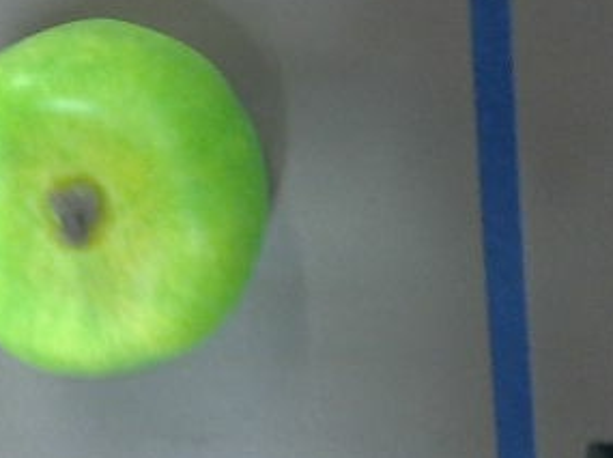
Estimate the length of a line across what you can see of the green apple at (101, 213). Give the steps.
Real size ≈ 8.0 cm
Edge pixels: (36, 33), (156, 363)
Size in pixels = sqrt((156 - 36)^2 + (363 - 33)^2) = 351 px
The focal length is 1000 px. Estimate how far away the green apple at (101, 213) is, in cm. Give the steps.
Distance = focal length * real size / size in pixels = 1000 * 8.0 / 351 = 22.8 cm
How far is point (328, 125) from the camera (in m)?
0.236
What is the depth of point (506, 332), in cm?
24.2
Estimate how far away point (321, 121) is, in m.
0.236
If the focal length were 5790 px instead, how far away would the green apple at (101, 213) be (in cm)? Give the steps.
Distance = focal length * real size / size in pixels = 5790 * 8.0 / 351 = 132.0 cm
